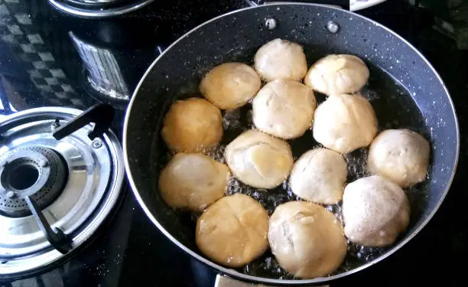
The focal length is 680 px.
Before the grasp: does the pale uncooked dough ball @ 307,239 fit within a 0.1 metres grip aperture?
Yes.
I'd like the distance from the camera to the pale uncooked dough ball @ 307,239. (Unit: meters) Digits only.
0.529
